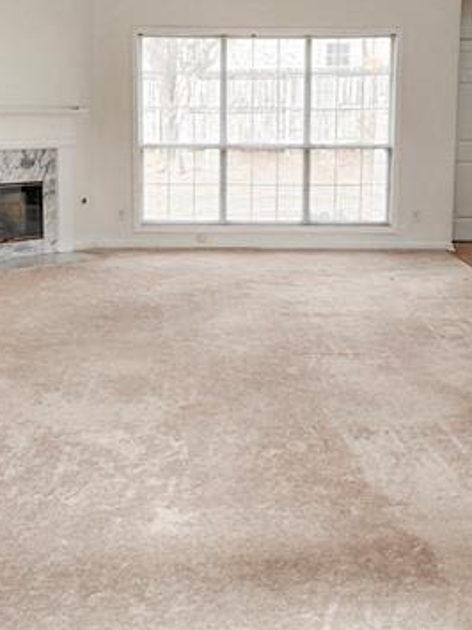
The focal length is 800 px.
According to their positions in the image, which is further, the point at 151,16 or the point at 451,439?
the point at 151,16

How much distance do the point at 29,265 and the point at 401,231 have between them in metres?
3.65

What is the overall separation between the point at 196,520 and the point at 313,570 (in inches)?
17.5

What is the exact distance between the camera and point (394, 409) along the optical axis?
384 centimetres

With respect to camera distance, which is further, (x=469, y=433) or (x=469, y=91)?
(x=469, y=91)

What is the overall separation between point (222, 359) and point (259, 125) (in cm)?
401

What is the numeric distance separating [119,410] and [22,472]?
27.9 inches

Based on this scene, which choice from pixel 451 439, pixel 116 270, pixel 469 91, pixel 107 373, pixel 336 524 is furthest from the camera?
pixel 469 91

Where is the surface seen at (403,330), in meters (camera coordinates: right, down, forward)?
(1.04, 0.08, 5.15)

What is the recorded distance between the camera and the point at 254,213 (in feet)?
26.6

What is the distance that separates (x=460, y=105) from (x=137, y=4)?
349 cm

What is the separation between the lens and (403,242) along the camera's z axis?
8.10 meters

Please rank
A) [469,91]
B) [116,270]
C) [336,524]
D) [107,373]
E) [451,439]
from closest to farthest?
[336,524] → [451,439] → [107,373] → [116,270] → [469,91]

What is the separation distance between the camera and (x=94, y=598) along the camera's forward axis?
2.36 metres

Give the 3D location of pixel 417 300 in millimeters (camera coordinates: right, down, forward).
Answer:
(1313, -123, 5966)

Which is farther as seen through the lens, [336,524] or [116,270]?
[116,270]

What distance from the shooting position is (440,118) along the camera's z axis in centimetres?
782

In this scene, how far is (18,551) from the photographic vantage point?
2.57m

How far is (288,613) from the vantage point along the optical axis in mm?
2332

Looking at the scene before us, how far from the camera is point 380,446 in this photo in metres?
3.43

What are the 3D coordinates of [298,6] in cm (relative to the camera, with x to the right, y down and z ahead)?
(62, -301, 753)

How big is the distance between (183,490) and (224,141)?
5.44m

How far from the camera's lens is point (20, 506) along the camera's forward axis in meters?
2.85
